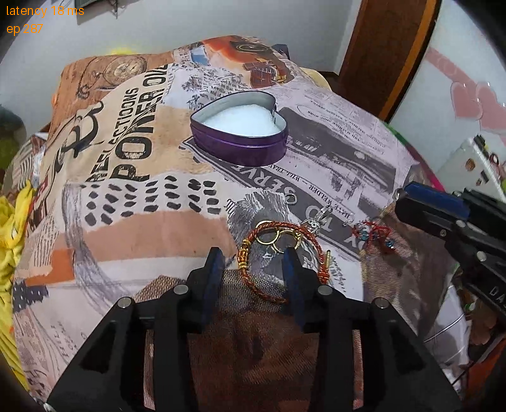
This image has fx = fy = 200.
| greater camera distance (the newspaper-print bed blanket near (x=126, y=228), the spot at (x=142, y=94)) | the spot at (x=142, y=94) |
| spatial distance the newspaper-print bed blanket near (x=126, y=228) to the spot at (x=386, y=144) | 320 millimetres |
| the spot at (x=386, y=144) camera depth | 225 millimetres |
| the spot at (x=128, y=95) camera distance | 225 millimetres |
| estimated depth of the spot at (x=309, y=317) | 63 millimetres |
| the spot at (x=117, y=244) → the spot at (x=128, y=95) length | 257 millimetres |
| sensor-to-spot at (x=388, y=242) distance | 140 millimetres |
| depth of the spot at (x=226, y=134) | 163 millimetres |
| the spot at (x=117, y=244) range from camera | 101 millimetres |
